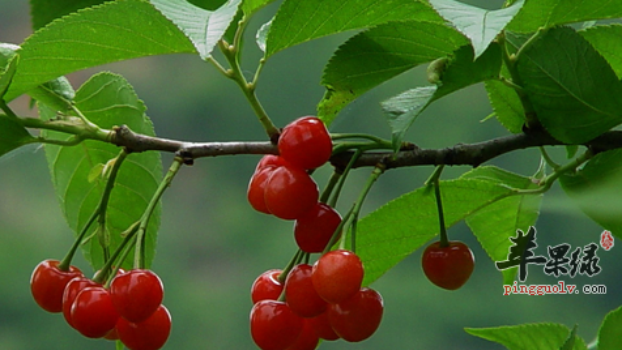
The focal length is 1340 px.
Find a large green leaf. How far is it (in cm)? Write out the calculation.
Position in the image: (93, 156)
Endpoints: (103, 263), (106, 72)
Span in pixels = sqrt((106 - 103)**2 + (263 - 72)**2) = 191 px
Real span ~ 7.7 cm
Depth = focal length * real span / span in pixels = 1340 * 7.7 / 191 = 54.0 cm
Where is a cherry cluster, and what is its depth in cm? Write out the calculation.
Position in the image: (315, 229)
Endpoints: (292, 124), (315, 346)
Span in pixels = sqrt((315 - 292)**2 + (346 - 124)**2) = 223 px
Real span ~ 7.9 cm
Depth = focal length * real span / span in pixels = 1340 * 7.9 / 223 = 47.5 cm
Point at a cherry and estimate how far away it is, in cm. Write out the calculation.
Position in the image: (306, 143)
Endpoints: (280, 137), (331, 149)
Span in pixels = sqrt((331 - 280)**2 + (149 - 137)**2) = 52 px
Real span ~ 1.8 cm
Depth = focal length * real span / span in pixels = 1340 * 1.8 / 52 = 46.4 cm
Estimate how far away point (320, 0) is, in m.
0.448
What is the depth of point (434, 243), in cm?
52.2
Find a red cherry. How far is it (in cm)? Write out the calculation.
Position in the image: (448, 264)
Endpoints: (422, 260), (473, 268)
Span in pixels = sqrt((473 - 422)**2 + (268 - 260)**2) = 52 px
Real span ~ 2.0 cm
Depth = focal length * real span / span in pixels = 1340 * 2.0 / 52 = 51.5 cm
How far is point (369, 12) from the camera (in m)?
0.453
